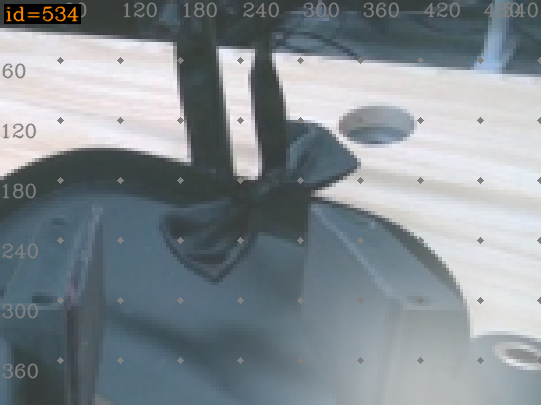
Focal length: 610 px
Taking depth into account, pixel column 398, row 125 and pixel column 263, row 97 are twenty-one centimetres apart.
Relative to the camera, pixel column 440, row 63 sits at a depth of one hundred seventy-three centimetres.
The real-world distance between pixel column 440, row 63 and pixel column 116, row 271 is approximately one hundred fifty-three centimetres.
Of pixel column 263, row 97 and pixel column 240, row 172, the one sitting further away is pixel column 240, row 172.
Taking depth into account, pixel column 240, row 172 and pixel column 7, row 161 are nineteen centimetres apart.
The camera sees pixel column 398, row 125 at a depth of forty-six centimetres.
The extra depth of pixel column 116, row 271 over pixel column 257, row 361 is five centimetres.
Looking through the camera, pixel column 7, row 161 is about forty-five centimetres away.
